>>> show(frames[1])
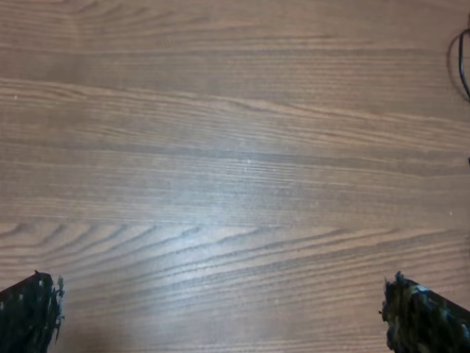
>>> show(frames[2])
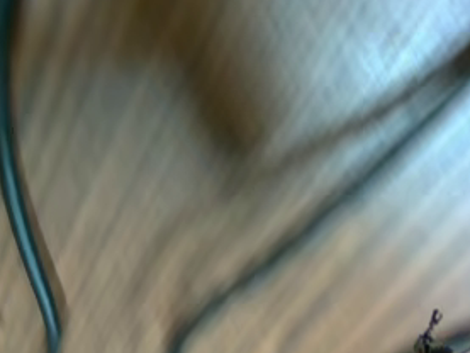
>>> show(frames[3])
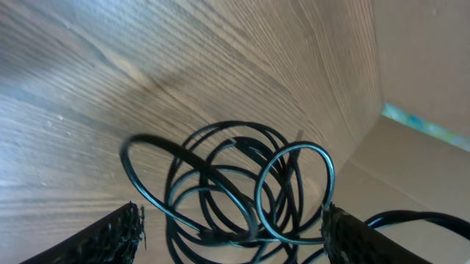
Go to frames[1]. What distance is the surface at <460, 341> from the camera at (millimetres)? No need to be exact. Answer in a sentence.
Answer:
It's about 70 mm away.
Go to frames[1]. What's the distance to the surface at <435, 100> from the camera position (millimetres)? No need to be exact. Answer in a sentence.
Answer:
It's roughly 519 mm from the lens.
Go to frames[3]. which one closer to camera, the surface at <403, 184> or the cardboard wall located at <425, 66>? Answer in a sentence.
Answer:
The cardboard wall located at <425, 66> is closest.
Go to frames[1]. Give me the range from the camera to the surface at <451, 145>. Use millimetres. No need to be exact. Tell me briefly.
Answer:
Around 503 mm.
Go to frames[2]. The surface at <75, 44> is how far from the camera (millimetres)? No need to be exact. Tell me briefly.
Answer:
Close to 105 mm.
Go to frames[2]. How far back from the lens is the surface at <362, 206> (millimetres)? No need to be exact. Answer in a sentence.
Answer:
Its depth is about 138 mm.
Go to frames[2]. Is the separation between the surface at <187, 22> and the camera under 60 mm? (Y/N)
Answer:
N
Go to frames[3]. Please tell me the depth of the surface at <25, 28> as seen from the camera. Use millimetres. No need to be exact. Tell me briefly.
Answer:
Close to 189 mm.
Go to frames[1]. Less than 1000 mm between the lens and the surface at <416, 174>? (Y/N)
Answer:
Y
